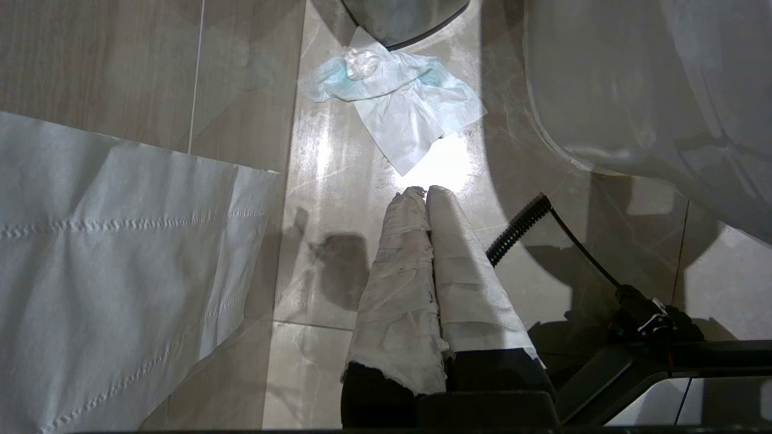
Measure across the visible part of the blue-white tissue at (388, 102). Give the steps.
True span ≈ 14.0 cm
Endpoints: (367, 128), (428, 56)
Span in pixels = √((428 − 367)² + (128 − 56)²) = 94 px
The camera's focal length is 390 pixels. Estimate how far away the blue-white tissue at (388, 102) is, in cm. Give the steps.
Distance from the camera = focal length × true span / span in pixels = 390 × 14.0 / 94 = 58.1 cm
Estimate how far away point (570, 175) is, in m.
0.594
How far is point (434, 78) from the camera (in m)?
0.580
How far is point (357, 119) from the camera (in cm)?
59.0
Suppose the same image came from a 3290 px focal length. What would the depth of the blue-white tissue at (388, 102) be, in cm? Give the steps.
Distance from the camera = focal length × true span / span in pixels = 3290 × 14.0 / 94 = 490.0 cm
